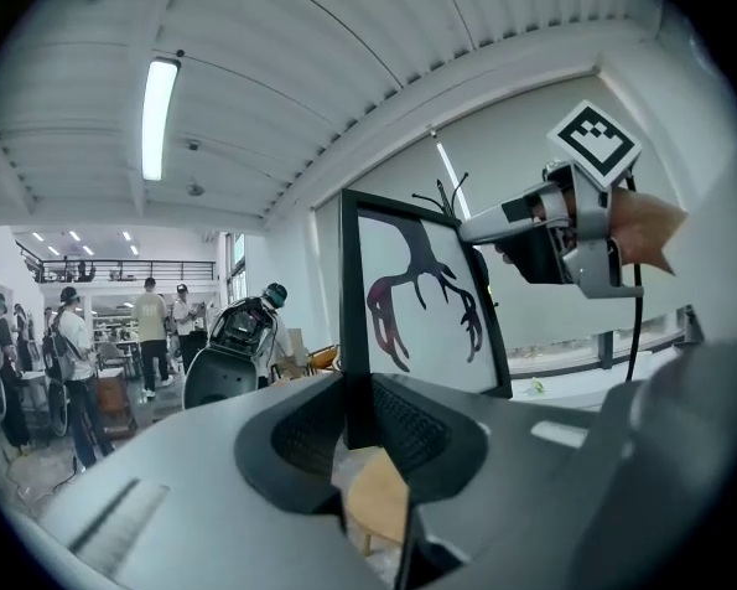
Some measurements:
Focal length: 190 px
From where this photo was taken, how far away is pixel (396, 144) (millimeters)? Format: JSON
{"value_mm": 1448}
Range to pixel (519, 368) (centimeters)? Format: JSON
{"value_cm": 122}
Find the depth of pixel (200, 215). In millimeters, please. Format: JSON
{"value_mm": 2008}
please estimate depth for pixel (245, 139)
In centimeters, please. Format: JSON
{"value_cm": 128}
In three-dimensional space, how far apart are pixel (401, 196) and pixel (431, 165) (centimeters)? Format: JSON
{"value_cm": 39}
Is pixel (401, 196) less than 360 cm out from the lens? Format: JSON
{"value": true}
